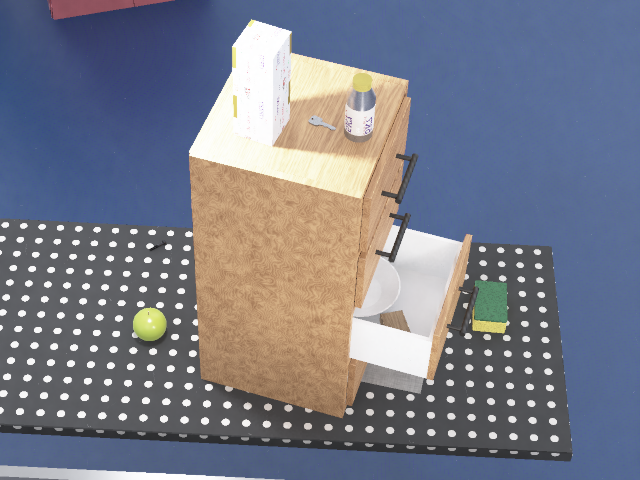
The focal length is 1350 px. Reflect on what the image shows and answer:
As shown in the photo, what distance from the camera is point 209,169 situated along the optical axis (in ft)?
6.932

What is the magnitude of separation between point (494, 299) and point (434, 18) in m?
1.914

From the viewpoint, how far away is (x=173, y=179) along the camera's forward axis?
12.662 feet

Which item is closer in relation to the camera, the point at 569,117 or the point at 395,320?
the point at 395,320

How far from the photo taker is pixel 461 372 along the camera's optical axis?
2.584m

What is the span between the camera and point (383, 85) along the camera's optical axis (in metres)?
2.227

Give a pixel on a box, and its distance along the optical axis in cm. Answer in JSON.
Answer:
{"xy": [261, 82], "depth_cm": 203.1}

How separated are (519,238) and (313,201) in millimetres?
1758

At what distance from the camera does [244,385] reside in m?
2.524

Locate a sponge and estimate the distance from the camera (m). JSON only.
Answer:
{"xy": [490, 307], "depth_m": 2.641}

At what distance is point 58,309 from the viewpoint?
8.695 feet

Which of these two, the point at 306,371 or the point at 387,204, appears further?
the point at 306,371

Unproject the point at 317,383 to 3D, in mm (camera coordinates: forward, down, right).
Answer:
(2447, 261, -5)

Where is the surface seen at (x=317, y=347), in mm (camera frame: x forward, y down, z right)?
(2367, 189, -4)

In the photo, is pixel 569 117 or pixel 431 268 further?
pixel 569 117

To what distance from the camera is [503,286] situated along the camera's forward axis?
2678 mm

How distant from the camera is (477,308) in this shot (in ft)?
8.656

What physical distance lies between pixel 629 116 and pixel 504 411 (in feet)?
5.975

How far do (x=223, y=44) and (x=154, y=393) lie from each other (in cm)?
195.0
